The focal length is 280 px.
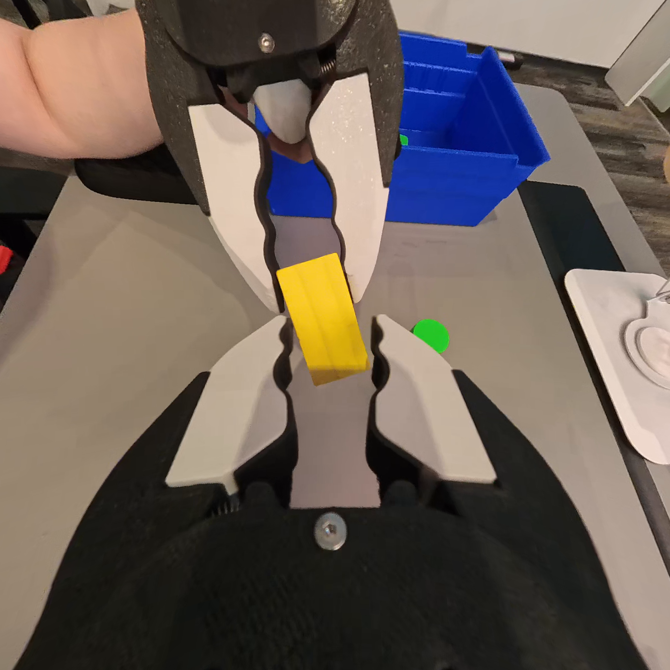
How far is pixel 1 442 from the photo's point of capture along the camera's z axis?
8.33 inches

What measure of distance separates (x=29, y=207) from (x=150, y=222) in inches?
10.79

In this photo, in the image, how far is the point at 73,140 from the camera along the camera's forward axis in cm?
28.6

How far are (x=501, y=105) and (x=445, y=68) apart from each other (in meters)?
0.10

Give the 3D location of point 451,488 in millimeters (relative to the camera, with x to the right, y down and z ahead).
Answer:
(25, 33, 61)

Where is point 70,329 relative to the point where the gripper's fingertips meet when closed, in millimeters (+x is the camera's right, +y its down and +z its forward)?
(-235, 2, 106)

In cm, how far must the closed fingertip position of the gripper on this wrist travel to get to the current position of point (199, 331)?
17.6

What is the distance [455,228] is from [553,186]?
20.7cm

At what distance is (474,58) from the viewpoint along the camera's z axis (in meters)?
0.36

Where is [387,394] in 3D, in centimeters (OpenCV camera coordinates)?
(1.6, 1.8, 8.4)

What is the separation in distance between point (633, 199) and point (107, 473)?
266.6cm

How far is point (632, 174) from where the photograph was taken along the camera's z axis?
6.003 feet

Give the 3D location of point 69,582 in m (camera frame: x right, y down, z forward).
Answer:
(-0.045, 0.042, 0.047)

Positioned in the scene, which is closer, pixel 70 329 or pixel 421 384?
pixel 421 384

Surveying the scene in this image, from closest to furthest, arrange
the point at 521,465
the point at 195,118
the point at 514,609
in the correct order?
the point at 514,609 < the point at 521,465 < the point at 195,118

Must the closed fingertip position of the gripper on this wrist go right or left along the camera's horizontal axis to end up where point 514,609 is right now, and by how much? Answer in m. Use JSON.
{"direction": "right", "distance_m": 0.028}

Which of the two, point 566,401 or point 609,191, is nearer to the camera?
point 566,401

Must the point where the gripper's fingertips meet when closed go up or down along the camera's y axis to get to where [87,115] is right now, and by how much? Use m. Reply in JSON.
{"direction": "up", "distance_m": 0.203}

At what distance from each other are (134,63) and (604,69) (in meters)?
3.83

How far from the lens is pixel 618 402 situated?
0.955ft

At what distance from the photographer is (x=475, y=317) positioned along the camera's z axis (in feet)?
1.03

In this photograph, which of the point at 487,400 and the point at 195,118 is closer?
the point at 487,400

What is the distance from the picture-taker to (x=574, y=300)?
33.8 centimetres

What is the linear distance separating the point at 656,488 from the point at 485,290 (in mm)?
243

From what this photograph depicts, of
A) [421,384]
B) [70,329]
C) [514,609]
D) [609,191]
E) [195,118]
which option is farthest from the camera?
[609,191]

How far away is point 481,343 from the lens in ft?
0.99

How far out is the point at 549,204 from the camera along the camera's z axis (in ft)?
1.35
